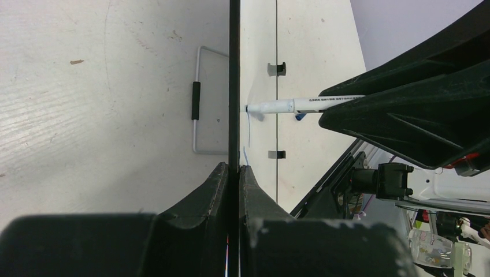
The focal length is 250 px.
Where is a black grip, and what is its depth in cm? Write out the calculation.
Pixel: (196, 85)
Opposite edges: (195, 119), (196, 81)
Span in pixels = sqrt((196 - 195)^2 + (119 - 81)^2) = 38 px
Physical span: about 5.3 cm
Distance from the camera = focal length * physical span / span in pixels = 250 * 5.3 / 38 = 34.9 cm
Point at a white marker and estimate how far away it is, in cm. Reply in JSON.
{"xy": [298, 105], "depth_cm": 15.6}
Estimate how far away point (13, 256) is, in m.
0.03
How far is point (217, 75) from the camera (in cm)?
37.2
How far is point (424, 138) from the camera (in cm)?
15.0
